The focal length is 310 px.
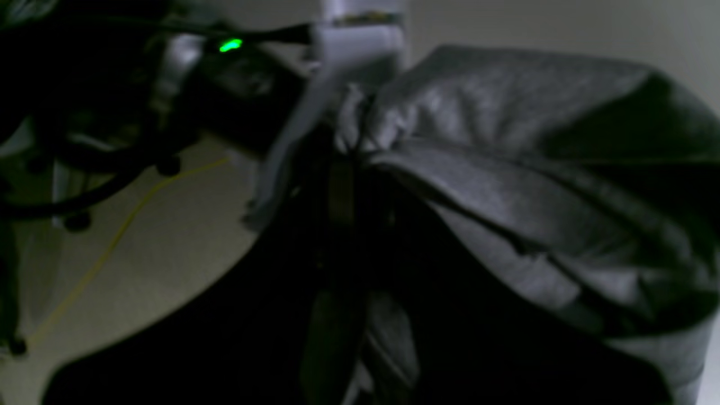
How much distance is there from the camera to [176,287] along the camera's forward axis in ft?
3.622

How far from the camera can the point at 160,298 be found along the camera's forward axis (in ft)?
3.614

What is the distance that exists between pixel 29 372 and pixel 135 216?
0.670 meters

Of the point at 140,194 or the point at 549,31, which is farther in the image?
the point at 140,194

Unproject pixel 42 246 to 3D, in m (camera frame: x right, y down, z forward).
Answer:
(-1.282, 0.175, 1.221)

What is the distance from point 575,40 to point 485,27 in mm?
71

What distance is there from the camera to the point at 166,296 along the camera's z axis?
3.610 ft

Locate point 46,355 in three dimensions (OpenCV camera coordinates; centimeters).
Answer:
(-116.0, 56.4, 111.3)

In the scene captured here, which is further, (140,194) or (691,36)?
(140,194)

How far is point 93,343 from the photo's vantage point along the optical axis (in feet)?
3.606

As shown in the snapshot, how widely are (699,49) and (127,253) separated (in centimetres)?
151.0

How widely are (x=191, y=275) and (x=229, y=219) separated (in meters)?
0.239

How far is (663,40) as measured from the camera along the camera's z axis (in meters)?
0.231

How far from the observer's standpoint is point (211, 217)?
3.786 ft

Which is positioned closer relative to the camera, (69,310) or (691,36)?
(691,36)

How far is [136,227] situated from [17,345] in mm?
621

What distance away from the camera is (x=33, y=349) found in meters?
1.125

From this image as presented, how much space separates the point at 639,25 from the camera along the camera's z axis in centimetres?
23.8

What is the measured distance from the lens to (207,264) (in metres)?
1.107

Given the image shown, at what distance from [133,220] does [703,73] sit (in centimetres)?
150.6

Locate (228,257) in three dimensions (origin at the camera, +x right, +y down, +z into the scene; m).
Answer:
(-0.475, 0.194, 1.103)
